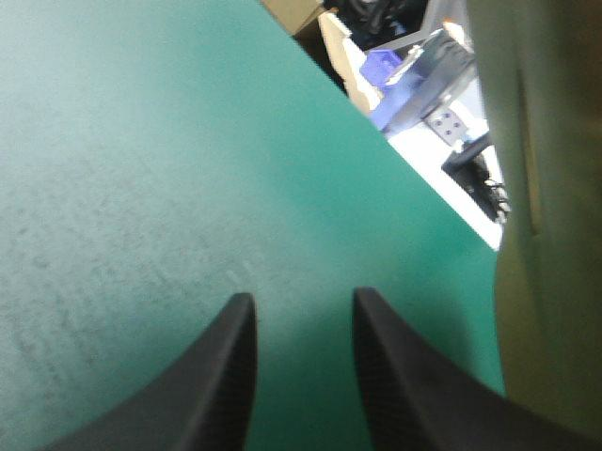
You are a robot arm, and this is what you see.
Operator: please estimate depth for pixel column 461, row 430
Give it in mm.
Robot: ~61 millimetres
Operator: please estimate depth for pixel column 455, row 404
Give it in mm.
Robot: ~68 millimetres
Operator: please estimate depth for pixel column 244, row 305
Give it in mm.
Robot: ~107 millimetres
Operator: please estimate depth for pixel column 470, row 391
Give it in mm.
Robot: ~72 millimetres
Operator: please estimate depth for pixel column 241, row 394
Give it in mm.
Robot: ~97 millimetres
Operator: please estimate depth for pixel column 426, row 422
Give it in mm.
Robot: ~63 millimetres
